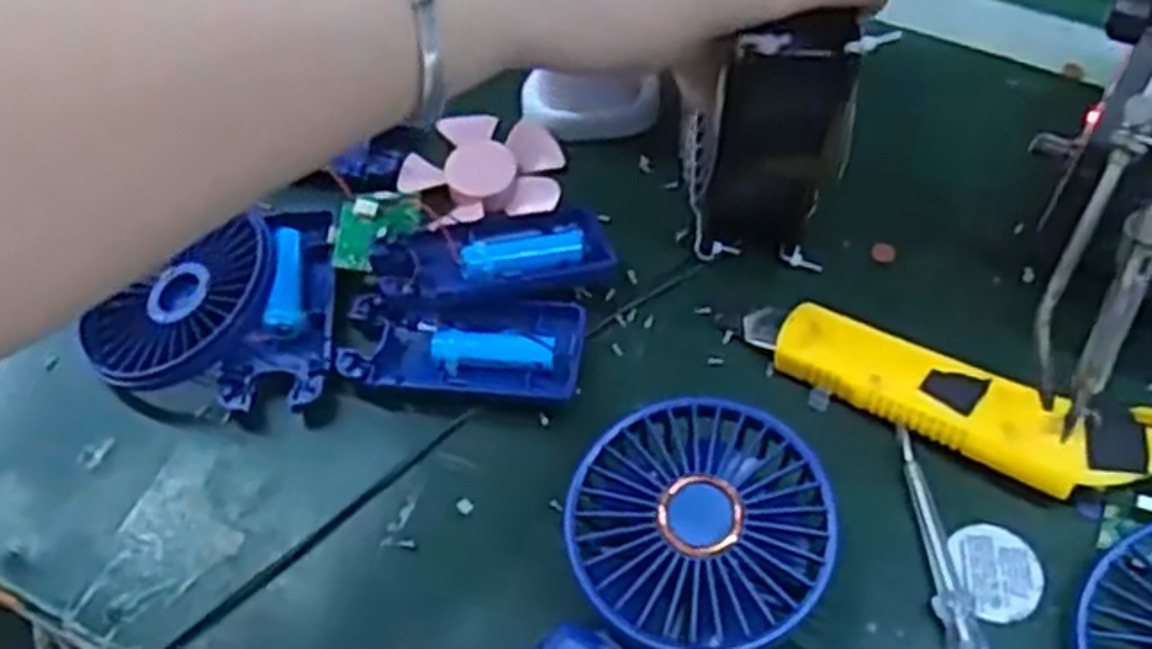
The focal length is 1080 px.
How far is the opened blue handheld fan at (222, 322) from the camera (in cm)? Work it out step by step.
Endpoints: (78, 322), (333, 322)
Real span ≈ 10.3 cm
Span in pixels = 333 - 78 = 255 px
Distance from the camera = focal length × real span / span in pixels = 1080 × 10.3 / 255 = 43.6 cm
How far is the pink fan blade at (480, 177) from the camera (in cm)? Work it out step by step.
Endpoints: (397, 178), (565, 157)
Real span ≈ 7.5 cm
Span in pixels = √((565 - 397)² + (178 - 157)²) = 169 px
Distance from the camera = focal length × real span / span in pixels = 1080 × 7.5 / 169 = 47.9 cm
